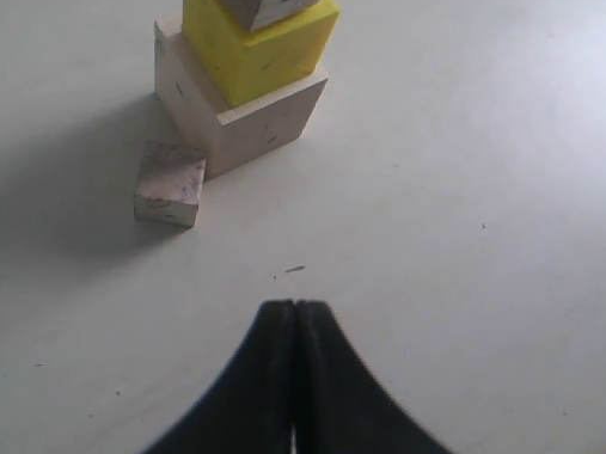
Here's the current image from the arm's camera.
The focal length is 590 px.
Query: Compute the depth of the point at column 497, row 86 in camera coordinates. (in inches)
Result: Close to 19 inches.
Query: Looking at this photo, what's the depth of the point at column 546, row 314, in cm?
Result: 43 centimetres from the camera.
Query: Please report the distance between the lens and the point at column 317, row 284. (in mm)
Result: I'd estimate 398 millimetres.
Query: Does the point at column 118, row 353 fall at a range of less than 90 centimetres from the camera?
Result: Yes
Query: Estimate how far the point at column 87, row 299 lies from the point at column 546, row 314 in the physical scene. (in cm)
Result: They're about 31 centimetres apart.
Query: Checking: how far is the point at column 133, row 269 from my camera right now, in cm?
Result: The camera is 37 centimetres from the point at column 133, row 269.
